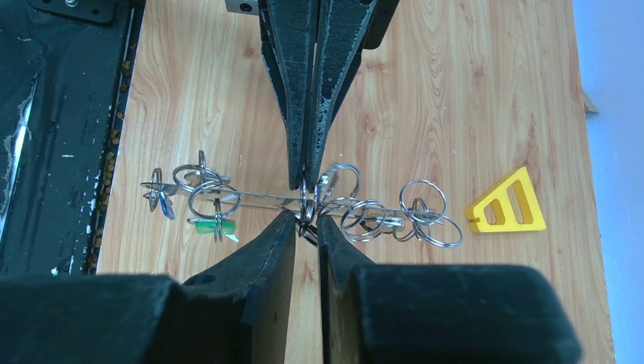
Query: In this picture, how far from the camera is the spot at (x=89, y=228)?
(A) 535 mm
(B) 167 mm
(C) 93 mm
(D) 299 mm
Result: (D) 299 mm
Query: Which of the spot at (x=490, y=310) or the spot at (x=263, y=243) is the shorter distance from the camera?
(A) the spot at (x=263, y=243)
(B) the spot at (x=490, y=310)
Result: (B) the spot at (x=490, y=310)
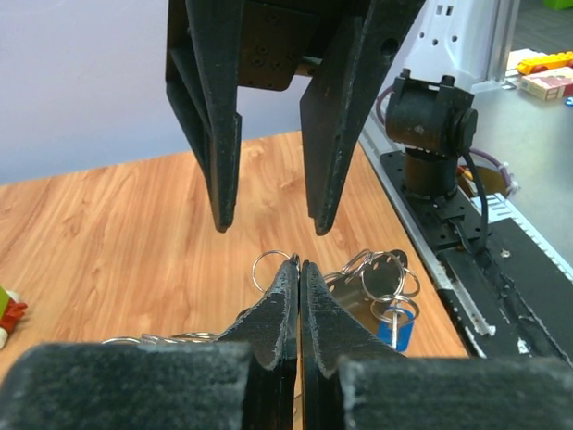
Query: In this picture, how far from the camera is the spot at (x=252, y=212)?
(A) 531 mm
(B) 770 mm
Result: (A) 531 mm
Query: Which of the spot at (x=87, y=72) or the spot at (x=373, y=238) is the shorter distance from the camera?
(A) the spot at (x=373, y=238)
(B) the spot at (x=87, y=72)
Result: (A) the spot at (x=373, y=238)
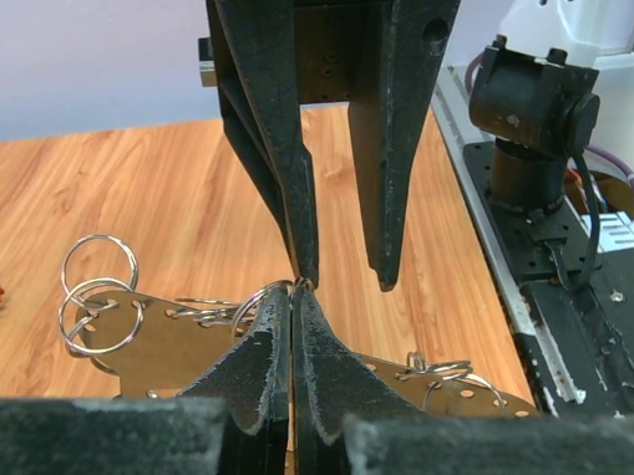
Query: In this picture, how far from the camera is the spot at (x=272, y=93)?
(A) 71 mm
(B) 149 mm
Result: (B) 149 mm
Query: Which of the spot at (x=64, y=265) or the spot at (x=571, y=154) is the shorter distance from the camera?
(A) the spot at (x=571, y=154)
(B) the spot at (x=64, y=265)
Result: (A) the spot at (x=571, y=154)
